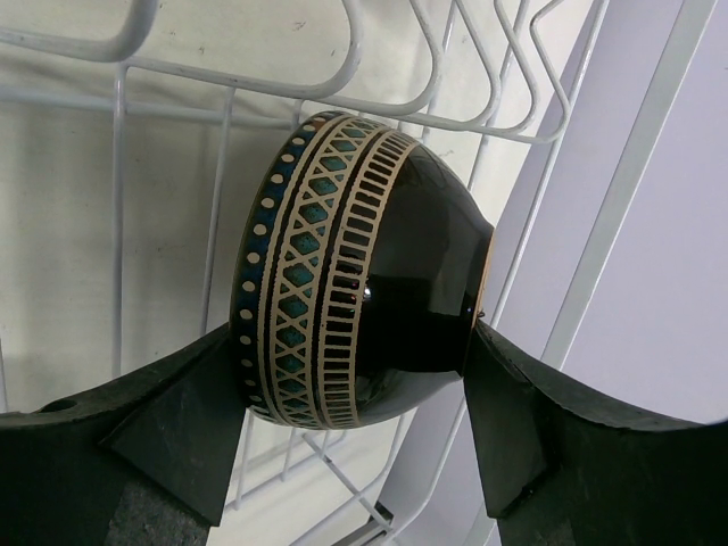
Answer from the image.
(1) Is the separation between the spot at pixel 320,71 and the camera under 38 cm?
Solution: yes
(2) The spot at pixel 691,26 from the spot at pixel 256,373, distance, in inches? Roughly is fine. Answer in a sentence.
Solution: The straight-line distance between the spot at pixel 691,26 and the spot at pixel 256,373 is 7 in.
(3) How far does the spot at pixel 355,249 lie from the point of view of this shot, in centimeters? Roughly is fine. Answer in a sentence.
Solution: Looking through the camera, the spot at pixel 355,249 is about 11 cm away.
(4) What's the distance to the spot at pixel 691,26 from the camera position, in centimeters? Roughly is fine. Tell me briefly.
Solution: The spot at pixel 691,26 sits 16 cm from the camera.
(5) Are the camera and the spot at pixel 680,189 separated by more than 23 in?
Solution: no
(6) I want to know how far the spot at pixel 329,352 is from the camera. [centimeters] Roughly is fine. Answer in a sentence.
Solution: The distance between the lens and the spot at pixel 329,352 is 11 cm.
